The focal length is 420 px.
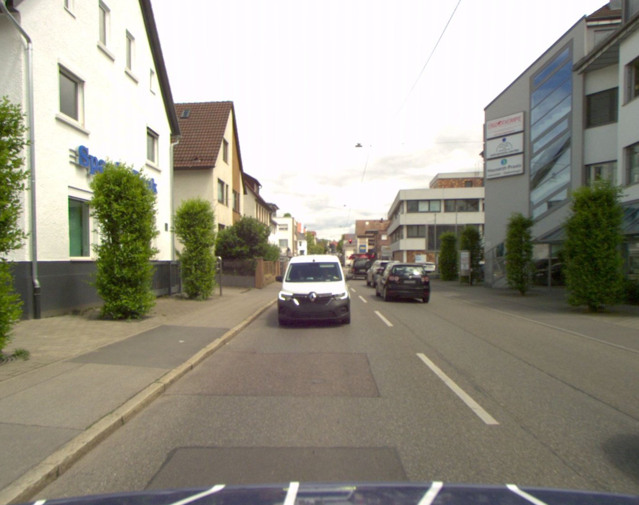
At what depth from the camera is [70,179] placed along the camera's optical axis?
1090cm

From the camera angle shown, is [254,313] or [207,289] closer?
[254,313]

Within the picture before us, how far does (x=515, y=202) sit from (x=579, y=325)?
12.5m

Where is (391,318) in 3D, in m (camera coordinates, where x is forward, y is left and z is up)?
(12.41, -2.01, -1.93)

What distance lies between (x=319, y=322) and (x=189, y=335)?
3919 mm

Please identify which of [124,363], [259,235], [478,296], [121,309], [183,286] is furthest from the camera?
[259,235]

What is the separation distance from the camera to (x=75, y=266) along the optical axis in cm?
1092

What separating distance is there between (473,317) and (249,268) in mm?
14045

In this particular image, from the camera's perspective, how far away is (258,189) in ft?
148

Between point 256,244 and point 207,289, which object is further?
point 256,244

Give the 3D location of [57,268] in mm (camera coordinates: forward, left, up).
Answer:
(10225, 6622, -397)

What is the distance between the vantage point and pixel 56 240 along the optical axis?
1017 cm

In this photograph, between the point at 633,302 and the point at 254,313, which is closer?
the point at 254,313

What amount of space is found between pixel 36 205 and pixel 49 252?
3.96 feet

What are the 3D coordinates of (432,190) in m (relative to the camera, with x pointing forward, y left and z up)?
(62.14, -15.69, 8.64)

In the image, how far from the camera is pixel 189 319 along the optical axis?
11167mm

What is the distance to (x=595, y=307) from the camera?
1306 cm

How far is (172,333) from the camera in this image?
29.4 feet

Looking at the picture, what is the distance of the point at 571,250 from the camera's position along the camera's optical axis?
1386 cm

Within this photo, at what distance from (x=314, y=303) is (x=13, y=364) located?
6.25 metres

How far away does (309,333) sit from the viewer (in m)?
9.95

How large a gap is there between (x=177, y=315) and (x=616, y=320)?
40.8 ft

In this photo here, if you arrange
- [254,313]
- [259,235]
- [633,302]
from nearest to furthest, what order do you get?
[254,313]
[633,302]
[259,235]
